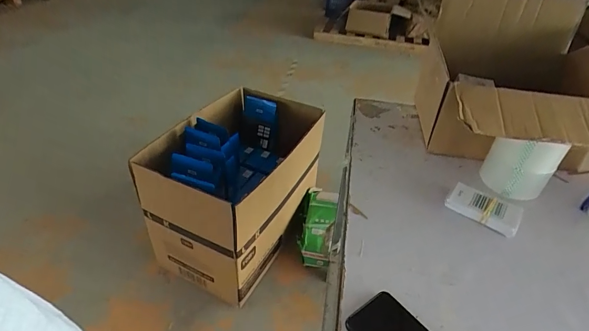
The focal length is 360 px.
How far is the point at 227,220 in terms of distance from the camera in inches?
39.32

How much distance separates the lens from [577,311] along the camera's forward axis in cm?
48.5

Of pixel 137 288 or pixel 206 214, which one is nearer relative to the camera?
pixel 206 214

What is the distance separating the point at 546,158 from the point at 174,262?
1163mm

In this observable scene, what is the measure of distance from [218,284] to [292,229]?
0.446 m

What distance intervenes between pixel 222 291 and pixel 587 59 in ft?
4.018

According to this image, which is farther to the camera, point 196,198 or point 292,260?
point 292,260

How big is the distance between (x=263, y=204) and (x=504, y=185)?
0.685 meters

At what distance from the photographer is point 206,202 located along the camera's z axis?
0.994 meters

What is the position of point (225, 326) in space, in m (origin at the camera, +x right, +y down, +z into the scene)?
(-0.232, 0.545, 1.203)

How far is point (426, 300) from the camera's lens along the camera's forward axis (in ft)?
1.553

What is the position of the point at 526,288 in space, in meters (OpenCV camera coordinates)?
(0.328, 0.174, 0.503)

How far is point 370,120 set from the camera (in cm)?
88.3

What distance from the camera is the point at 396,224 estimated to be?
590 mm

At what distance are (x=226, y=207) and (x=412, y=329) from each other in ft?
1.981

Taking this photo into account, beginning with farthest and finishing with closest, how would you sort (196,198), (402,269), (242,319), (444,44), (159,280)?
1. (159,280)
2. (242,319)
3. (196,198)
4. (444,44)
5. (402,269)

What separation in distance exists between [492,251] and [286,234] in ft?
3.654

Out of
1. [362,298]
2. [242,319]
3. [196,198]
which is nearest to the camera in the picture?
[362,298]

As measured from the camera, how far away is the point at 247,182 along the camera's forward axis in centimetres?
139.7

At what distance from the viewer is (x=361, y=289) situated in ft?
1.556

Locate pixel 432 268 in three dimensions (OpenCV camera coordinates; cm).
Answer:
(20.1, 15.0, 52.0)

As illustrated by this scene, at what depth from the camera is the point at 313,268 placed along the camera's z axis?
4.669ft

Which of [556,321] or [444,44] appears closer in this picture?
[556,321]
